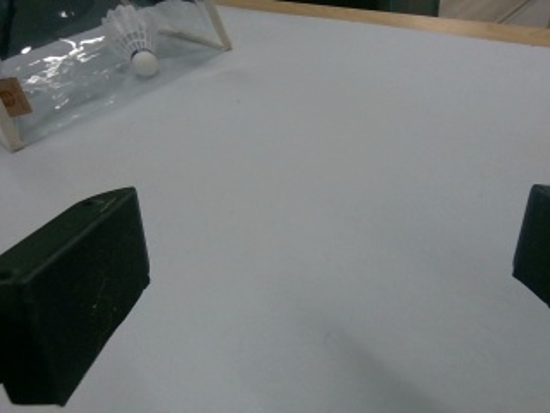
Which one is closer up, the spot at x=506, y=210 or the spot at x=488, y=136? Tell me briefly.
The spot at x=506, y=210.
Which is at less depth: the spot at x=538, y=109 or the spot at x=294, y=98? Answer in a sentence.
That would be the spot at x=538, y=109.
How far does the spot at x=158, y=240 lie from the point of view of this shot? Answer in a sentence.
It's roughly 9.1 inches from the lens.
